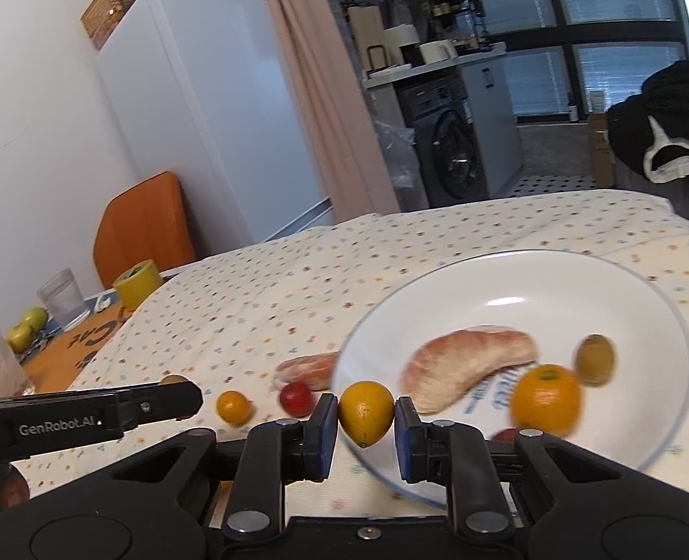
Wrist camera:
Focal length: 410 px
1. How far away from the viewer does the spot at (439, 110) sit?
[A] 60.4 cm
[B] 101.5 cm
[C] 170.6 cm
[C]
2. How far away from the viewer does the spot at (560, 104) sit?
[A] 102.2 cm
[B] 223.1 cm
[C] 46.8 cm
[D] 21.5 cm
[B]
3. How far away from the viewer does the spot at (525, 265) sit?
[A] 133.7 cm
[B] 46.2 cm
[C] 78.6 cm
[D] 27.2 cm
[D]
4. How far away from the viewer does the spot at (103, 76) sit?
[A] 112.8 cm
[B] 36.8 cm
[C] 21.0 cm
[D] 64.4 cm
[A]
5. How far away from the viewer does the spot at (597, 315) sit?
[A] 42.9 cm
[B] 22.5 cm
[B]
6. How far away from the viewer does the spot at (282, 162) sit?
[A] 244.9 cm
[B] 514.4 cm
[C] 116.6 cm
[C]
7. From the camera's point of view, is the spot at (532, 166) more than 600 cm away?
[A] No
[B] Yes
[A]
